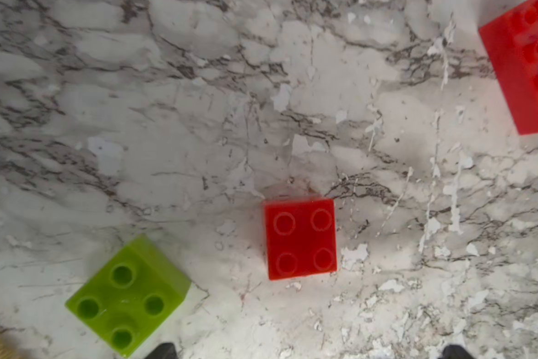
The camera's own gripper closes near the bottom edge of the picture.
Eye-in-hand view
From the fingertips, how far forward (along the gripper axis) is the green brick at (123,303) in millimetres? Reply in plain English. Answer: For the fingertips to be even with the green brick at (123,303), the arm must advance 27 millimeters.
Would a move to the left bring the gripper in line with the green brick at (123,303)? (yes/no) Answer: Yes.
